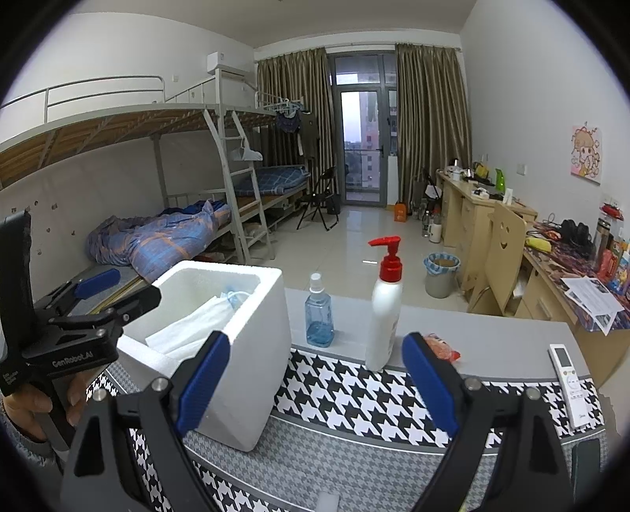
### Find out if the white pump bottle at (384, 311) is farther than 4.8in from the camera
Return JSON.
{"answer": true}

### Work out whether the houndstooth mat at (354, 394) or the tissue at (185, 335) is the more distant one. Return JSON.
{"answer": "houndstooth mat"}

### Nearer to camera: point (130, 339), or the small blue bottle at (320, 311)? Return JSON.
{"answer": "point (130, 339)"}

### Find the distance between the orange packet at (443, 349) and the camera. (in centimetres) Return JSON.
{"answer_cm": 31.8}

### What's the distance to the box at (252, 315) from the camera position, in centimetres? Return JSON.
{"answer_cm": 22.0}

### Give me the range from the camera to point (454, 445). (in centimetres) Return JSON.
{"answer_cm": 4.4}

